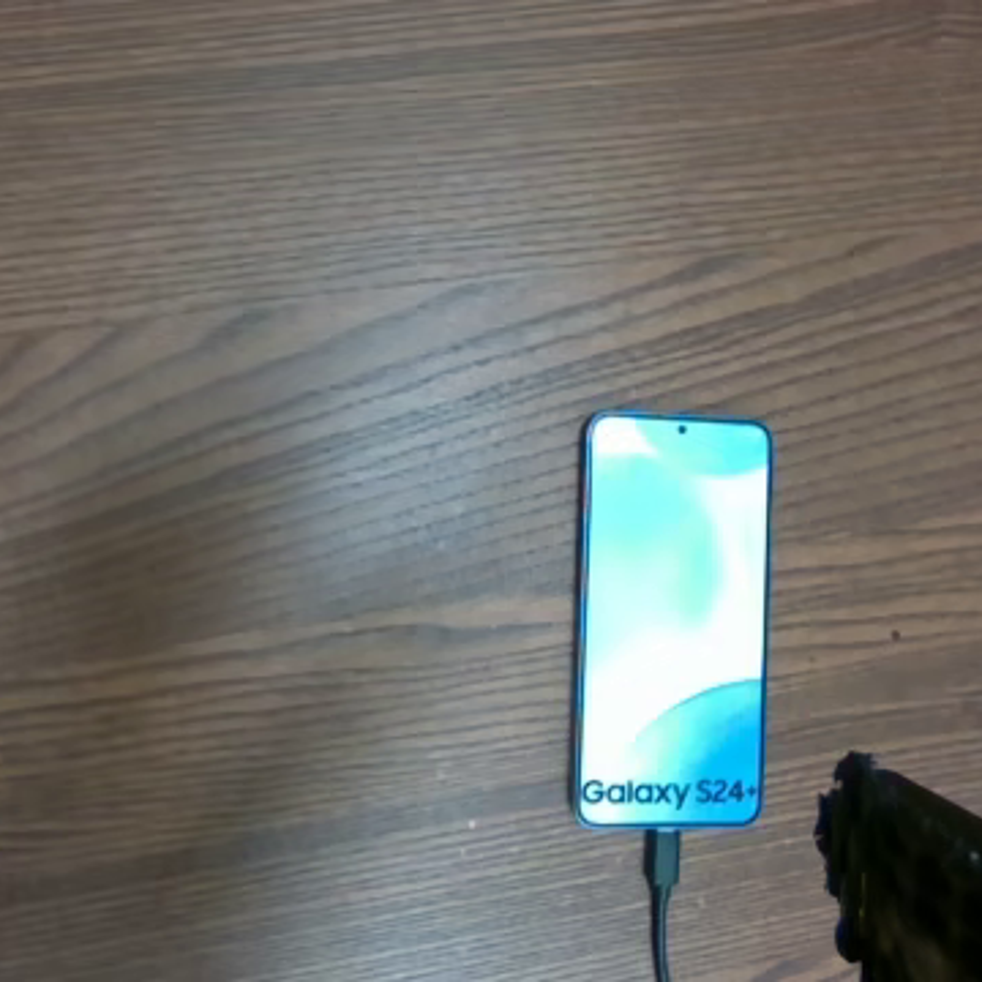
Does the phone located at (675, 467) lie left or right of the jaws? right
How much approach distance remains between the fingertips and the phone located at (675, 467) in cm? 23.9
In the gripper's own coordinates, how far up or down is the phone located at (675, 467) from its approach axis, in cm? down: 6.9
